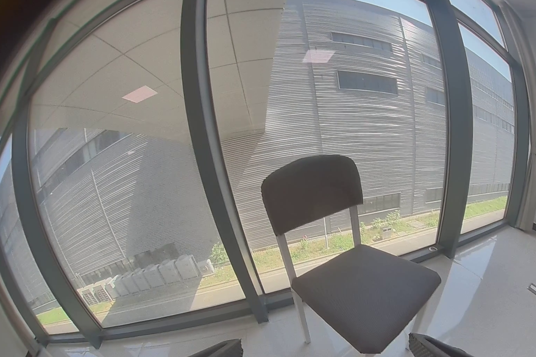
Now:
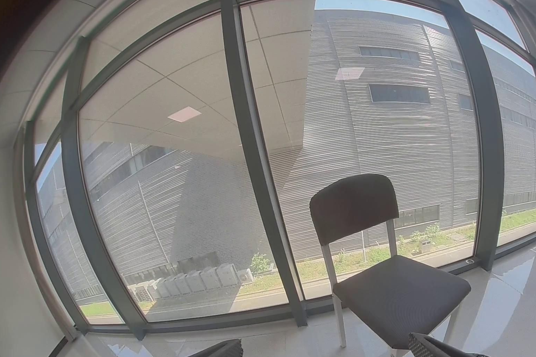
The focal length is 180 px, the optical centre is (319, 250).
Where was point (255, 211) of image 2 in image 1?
[204, 197]
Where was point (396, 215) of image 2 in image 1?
[360, 201]
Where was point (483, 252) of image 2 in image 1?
[446, 240]
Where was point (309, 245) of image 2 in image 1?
[269, 233]
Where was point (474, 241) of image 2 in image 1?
[437, 229]
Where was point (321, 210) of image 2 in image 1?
[275, 195]
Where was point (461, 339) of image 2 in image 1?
[425, 326]
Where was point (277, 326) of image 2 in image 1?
[236, 324]
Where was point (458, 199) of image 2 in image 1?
[419, 188]
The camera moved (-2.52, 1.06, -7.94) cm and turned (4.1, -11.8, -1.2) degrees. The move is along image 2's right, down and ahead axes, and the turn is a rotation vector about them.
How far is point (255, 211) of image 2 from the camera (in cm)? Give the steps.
In image 1: (204, 197)
Lens distortion: too large to triangulate
Depth by eye ≈ 93.7 cm
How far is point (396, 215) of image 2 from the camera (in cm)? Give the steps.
In image 1: (360, 201)
Lens distortion: small
Corrected for the turn = (360, 201) rotated by (-4.1, 11.8, 1.2) degrees = (401, 213)
Parallax in x = 401 - 396 = 5 px, too small to triangulate
Depth by eye ≈ 74.5 cm
